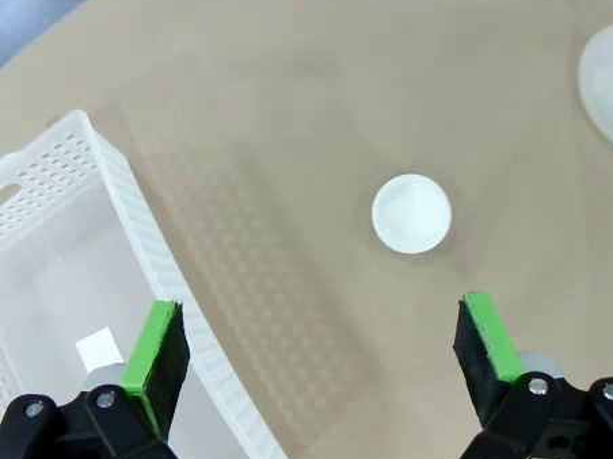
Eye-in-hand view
is the small round white cap thinner than 100 millimetres across
(Y/N)
Y.
If I'm looking through this camera, how far away is the small round white cap?
324 millimetres.
